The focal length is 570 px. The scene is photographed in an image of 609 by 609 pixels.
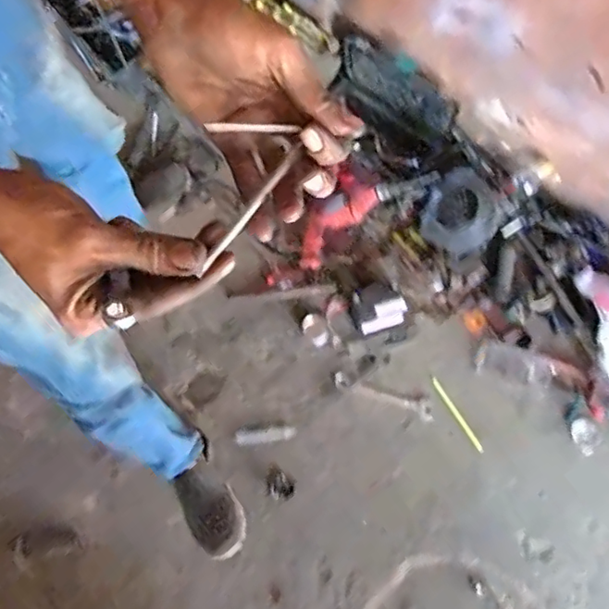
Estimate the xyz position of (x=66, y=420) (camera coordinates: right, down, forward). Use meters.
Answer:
(-0.540, 0.263, 1.334)

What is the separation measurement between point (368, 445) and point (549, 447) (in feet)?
1.26

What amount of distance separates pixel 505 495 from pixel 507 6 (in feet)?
3.12

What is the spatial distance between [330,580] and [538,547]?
1.397 feet

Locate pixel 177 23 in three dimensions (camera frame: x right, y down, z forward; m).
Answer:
(-0.073, -0.162, 0.327)

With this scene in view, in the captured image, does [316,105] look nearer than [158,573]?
Yes

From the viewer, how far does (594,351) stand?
1206mm

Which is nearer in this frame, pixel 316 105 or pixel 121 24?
pixel 316 105

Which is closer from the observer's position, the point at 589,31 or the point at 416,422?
the point at 589,31

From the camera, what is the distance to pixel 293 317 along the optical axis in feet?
4.38

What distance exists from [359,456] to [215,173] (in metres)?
0.78

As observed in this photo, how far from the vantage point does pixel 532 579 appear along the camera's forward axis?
3.763ft

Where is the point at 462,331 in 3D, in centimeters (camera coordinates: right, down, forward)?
(36.1, 6.2, 129.9)

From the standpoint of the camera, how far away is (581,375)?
1220 mm

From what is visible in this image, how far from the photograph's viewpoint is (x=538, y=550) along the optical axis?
1.16m

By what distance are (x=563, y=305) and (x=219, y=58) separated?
44.19 inches

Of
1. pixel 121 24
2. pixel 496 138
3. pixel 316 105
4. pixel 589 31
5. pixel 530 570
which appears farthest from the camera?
pixel 121 24

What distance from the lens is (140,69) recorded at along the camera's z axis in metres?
1.44

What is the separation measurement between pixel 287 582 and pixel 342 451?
0.929 ft

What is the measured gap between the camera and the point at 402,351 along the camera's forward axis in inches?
50.99

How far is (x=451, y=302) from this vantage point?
4.270 ft

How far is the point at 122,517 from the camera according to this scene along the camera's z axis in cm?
124.0

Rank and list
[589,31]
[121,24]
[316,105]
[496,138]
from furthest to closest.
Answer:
[121,24] → [496,138] → [589,31] → [316,105]
